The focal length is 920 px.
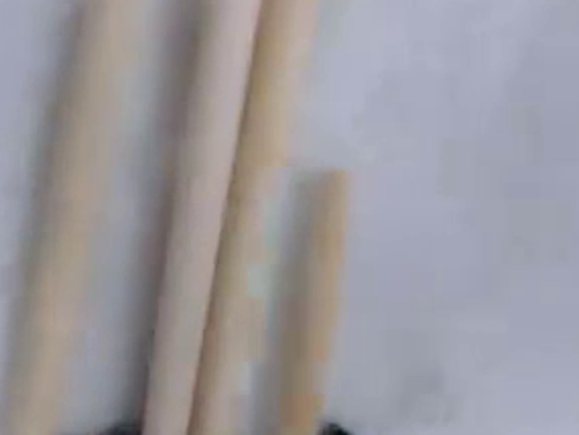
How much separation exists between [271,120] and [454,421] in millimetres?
52

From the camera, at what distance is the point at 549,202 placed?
0.12 m

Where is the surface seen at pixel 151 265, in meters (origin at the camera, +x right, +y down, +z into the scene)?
(-0.018, 0.006, 0.120)

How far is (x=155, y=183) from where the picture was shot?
0.12 meters

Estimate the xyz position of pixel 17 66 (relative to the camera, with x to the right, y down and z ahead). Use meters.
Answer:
(-0.032, -0.018, 0.107)

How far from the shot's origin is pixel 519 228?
123 mm

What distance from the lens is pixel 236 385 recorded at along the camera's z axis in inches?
4.96

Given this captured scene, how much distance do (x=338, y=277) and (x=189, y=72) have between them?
0.03 m

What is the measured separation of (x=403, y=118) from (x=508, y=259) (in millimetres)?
24

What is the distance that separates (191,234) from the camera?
117mm

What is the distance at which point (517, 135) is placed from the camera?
118mm

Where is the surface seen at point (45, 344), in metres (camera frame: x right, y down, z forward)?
(-0.033, 0.017, 0.121)

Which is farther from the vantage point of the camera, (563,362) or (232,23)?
(563,362)

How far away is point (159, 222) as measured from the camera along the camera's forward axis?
118mm

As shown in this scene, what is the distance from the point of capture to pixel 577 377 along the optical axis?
132 mm

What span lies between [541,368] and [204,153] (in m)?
0.06

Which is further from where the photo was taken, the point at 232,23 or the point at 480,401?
the point at 480,401

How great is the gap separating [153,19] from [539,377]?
0.235 feet

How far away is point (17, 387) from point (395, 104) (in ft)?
0.20

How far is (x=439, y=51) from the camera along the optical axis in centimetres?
11.4
